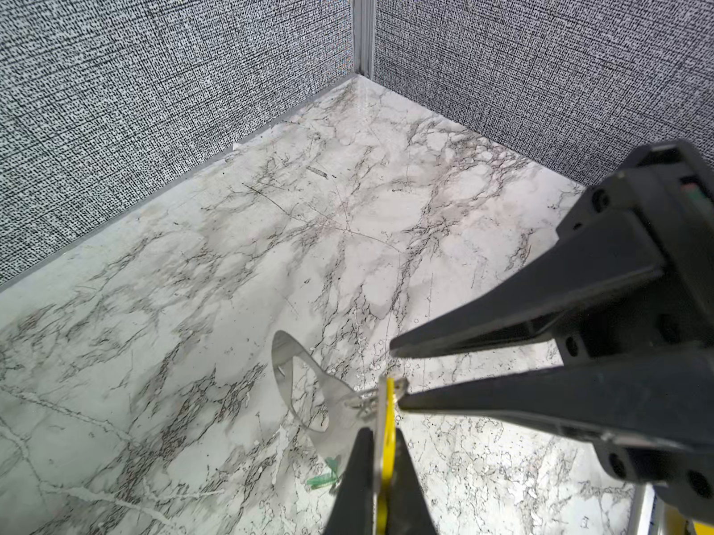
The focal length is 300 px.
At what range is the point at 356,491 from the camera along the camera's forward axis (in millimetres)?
67

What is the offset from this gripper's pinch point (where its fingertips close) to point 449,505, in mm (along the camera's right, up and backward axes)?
(85, -163, -186)

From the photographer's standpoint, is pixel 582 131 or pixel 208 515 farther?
pixel 582 131

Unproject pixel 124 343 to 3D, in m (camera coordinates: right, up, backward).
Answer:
(-0.269, -0.083, -0.367)

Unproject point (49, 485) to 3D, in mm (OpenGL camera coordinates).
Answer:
(-286, -190, -296)

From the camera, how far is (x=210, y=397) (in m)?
0.334

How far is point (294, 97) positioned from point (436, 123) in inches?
11.85

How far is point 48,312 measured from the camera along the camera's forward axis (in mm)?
389

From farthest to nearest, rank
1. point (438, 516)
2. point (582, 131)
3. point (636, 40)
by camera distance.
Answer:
point (582, 131) → point (636, 40) → point (438, 516)

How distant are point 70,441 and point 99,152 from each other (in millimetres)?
346

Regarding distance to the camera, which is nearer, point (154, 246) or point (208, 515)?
point (208, 515)

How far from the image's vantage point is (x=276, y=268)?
422mm

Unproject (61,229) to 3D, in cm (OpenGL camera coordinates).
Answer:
(-41.3, 4.9, -45.4)

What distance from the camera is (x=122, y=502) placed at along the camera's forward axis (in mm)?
287

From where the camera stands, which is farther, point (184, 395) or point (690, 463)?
point (184, 395)

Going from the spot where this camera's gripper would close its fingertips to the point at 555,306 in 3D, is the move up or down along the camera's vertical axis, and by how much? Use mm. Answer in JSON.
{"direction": "up", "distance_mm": 43}

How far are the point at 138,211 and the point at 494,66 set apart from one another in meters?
0.662

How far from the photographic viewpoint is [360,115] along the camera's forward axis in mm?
613

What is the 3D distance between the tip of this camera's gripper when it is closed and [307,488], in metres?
0.252

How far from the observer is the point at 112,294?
40.1 cm

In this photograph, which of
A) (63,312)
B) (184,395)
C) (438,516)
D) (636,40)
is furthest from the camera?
(636,40)

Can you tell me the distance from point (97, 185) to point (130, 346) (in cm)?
24.6

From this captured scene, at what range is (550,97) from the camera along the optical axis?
534mm

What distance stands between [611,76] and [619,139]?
101 mm

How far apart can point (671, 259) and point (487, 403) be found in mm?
59

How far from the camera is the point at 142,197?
20.13 inches

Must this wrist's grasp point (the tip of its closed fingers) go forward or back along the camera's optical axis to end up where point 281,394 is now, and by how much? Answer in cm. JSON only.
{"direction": "forward", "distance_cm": 24.2}
